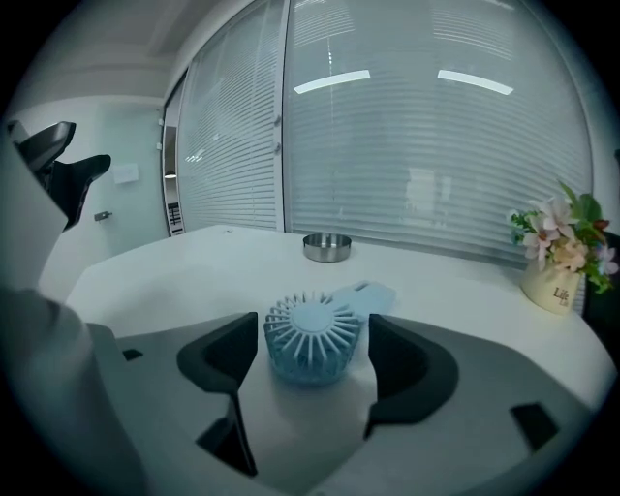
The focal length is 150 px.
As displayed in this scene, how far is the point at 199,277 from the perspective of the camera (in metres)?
0.215

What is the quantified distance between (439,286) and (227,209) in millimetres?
783

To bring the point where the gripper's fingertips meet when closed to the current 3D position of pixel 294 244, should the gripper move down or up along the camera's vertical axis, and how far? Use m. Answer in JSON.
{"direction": "up", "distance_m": 0.056}

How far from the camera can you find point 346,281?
0.700 feet

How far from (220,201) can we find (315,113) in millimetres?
575

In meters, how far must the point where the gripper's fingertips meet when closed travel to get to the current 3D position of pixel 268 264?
0.174

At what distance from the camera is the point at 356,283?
20.6cm

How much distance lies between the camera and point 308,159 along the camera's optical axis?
1.273ft

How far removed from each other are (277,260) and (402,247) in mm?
315

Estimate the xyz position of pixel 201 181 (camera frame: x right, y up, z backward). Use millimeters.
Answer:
(-626, 371, -687)

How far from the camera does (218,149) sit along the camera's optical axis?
551 mm

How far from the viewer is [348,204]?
38.3 cm

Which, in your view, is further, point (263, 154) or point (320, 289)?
point (263, 154)

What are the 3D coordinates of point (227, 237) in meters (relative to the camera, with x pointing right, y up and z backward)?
(-0.272, 0.026, -0.438)

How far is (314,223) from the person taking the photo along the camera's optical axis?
448mm

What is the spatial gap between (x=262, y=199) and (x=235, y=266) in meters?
0.329

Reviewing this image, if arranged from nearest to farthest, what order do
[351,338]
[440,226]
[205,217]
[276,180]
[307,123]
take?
[351,338]
[440,226]
[307,123]
[276,180]
[205,217]

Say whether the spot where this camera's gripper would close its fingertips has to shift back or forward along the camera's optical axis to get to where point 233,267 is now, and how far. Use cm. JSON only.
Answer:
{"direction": "forward", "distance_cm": 14.4}

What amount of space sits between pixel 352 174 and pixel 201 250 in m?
0.444

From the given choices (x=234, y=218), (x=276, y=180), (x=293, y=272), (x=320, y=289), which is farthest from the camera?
(x=234, y=218)

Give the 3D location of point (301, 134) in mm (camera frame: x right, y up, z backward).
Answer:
(-26, 330, -369)

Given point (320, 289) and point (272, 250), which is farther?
point (272, 250)

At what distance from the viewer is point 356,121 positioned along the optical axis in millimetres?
296

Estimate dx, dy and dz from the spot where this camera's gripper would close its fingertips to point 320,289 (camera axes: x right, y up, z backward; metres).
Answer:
(0.020, -0.007, -0.090)

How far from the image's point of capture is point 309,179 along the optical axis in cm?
40.8

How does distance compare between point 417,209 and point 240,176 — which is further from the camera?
point 240,176

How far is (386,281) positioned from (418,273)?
77mm
